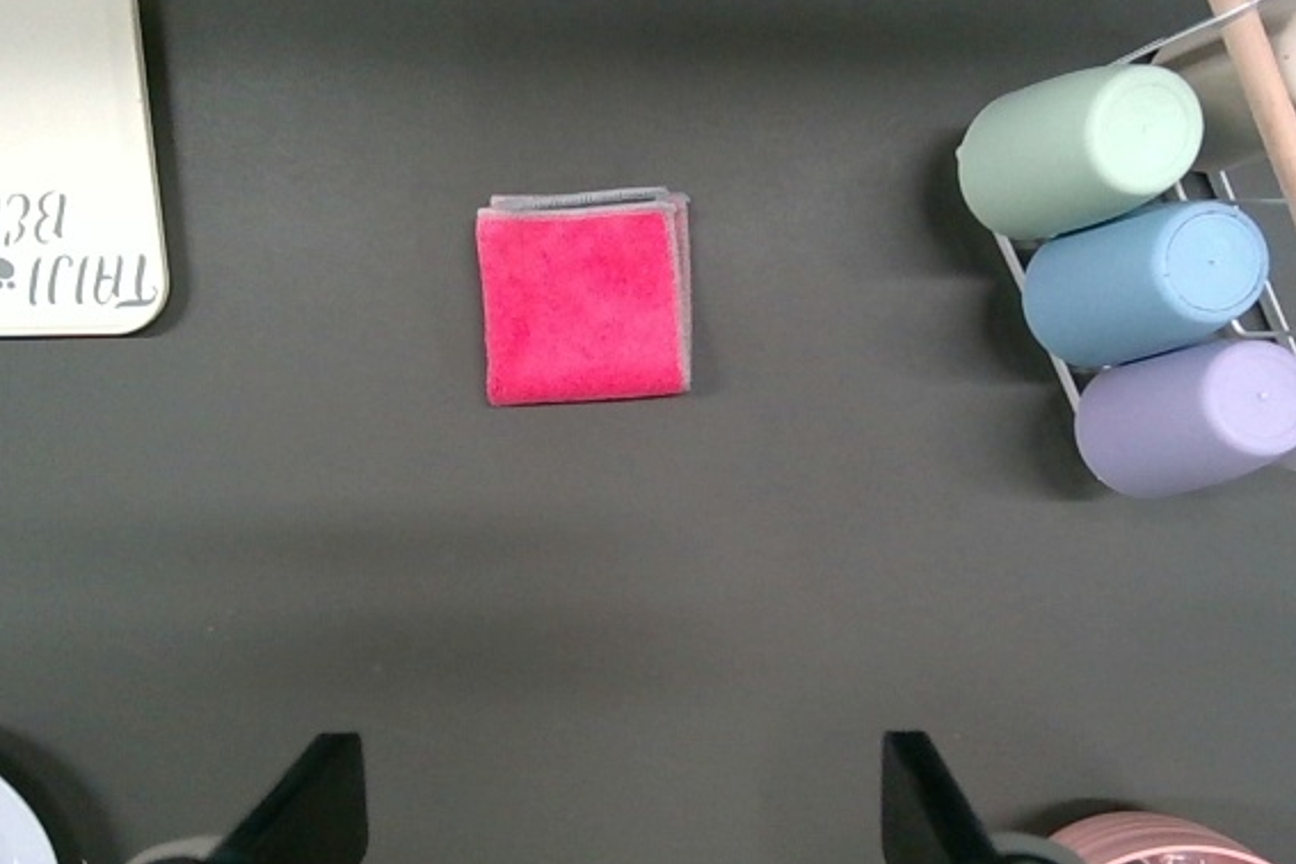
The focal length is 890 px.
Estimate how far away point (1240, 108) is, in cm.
38.2
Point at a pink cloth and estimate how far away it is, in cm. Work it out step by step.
Pixel: (584, 300)
Edge pixels: (483, 302), (691, 290)
Apparent span = √((691 − 483)² + (302 − 290)²) = 208 px
Actual span ≈ 12.1 cm
Depth = focal length × actual span ÷ apparent span = 890 × 12.1 ÷ 208 = 51.8 cm
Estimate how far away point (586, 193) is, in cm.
52.1
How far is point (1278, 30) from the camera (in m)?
0.351
